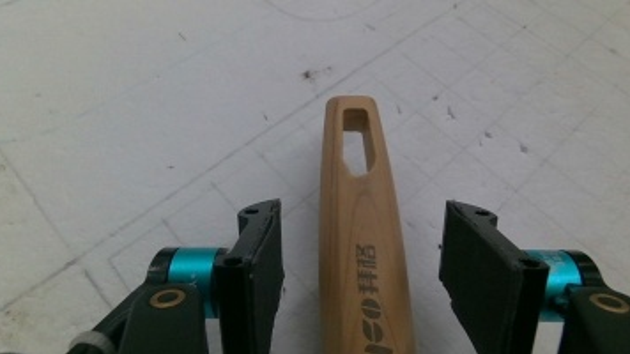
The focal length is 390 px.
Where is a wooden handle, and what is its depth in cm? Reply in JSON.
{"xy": [361, 292], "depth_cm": 9.4}
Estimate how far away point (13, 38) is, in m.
0.157
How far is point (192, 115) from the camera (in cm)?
14.4
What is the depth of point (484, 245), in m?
0.078
